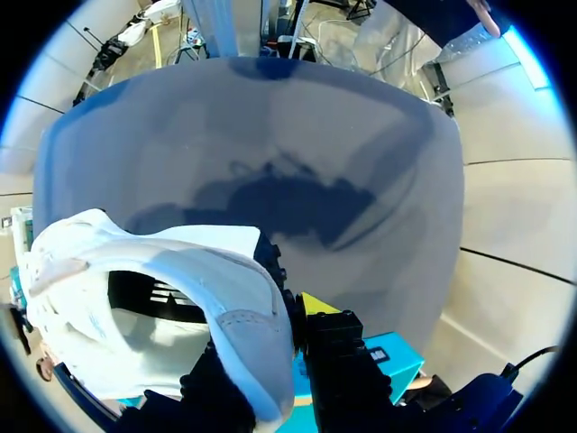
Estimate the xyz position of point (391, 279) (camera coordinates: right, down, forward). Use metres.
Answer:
(0.243, 0.135, 0.379)

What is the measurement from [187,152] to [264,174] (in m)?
0.155

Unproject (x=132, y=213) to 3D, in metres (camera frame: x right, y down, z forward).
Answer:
(-0.319, -0.016, 0.298)

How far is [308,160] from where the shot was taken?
0.332m

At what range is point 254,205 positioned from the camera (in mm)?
328

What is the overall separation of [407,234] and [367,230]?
11.9 centimetres

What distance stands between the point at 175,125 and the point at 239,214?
22.4 centimetres

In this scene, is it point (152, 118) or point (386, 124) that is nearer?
point (152, 118)

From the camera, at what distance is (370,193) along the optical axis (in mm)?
352

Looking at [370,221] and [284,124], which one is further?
[370,221]

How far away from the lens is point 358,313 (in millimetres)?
376

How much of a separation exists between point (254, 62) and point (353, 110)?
0.774ft

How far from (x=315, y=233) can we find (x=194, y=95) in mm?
370

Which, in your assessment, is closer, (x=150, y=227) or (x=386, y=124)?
(x=150, y=227)

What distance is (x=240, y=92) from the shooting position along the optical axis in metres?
0.303

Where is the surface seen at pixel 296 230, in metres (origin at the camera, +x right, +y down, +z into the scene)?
(0.017, 0.017, 0.341)

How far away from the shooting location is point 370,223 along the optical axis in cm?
35.8

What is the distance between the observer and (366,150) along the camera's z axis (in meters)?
0.344

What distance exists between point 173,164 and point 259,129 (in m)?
0.174

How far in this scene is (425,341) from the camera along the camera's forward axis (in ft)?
1.425

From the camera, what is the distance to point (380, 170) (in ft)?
1.153
